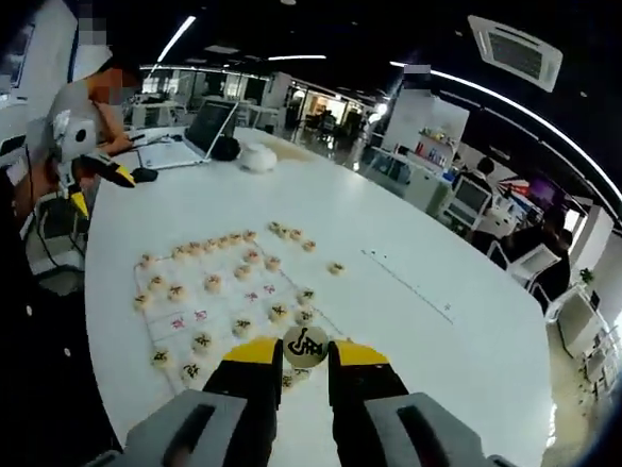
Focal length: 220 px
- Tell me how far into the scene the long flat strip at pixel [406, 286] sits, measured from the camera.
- 45.6 cm
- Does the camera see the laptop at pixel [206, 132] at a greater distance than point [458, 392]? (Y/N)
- Y
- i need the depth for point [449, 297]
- 46.2 cm
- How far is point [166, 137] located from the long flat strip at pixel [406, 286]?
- 123.4 cm
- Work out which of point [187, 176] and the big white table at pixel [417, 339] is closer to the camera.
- the big white table at pixel [417, 339]
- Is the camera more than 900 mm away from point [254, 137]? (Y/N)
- Y
